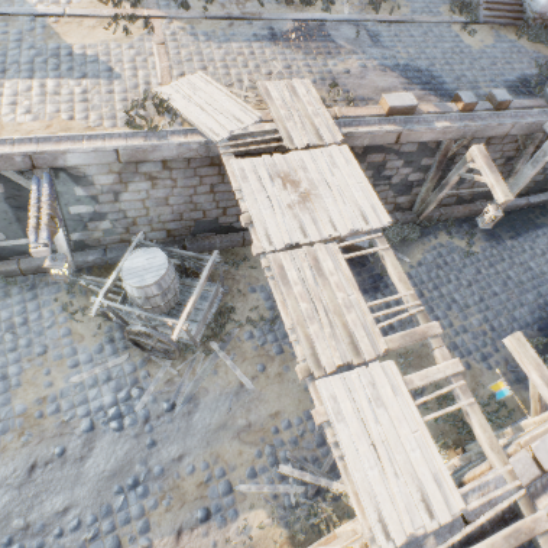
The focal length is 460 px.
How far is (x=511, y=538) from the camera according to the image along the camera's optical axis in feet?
20.0

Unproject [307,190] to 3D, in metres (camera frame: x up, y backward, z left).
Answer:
(1.55, -8.25, -0.61)

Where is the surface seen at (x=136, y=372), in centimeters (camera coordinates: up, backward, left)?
(-193, -984, 279)

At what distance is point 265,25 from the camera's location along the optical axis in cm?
1114

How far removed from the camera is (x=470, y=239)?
1302cm

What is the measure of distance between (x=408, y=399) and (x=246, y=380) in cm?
423

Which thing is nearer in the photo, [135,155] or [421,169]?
[135,155]

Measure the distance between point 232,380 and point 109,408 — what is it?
2.42 meters

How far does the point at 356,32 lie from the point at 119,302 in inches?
350

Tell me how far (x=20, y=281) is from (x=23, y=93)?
4038 mm

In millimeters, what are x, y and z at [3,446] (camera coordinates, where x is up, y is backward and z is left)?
(-2998, -8875, 4822)

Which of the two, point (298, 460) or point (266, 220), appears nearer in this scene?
point (266, 220)

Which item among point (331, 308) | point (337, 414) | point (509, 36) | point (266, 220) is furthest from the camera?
point (509, 36)

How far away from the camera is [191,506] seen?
8893 mm

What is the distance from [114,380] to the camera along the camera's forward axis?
969 cm

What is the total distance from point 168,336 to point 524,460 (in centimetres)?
629

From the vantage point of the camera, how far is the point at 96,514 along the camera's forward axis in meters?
8.62

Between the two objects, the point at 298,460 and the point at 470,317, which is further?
the point at 470,317

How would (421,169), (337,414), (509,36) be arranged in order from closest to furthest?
(337,414), (421,169), (509,36)

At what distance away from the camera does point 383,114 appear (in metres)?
9.90

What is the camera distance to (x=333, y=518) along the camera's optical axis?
9.01m

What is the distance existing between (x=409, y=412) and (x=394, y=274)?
7.38 ft

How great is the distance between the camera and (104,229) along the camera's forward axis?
33.4ft
